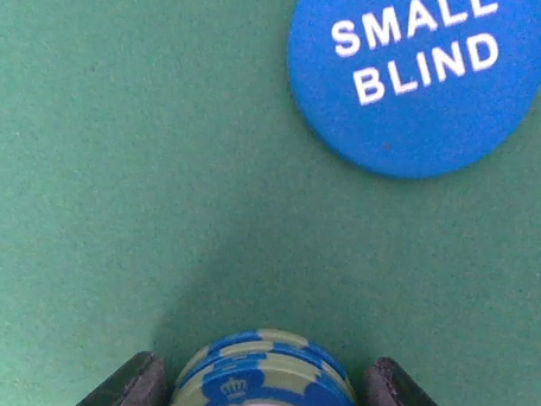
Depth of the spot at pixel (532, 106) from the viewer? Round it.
9 cm

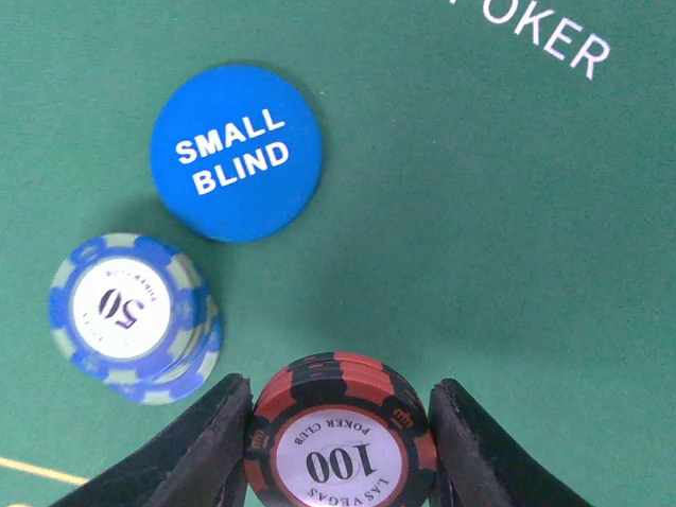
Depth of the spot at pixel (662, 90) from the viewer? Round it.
11 cm

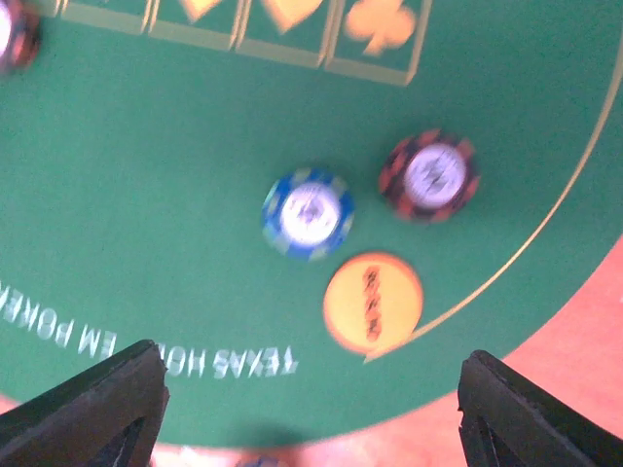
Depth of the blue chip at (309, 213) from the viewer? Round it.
18 cm

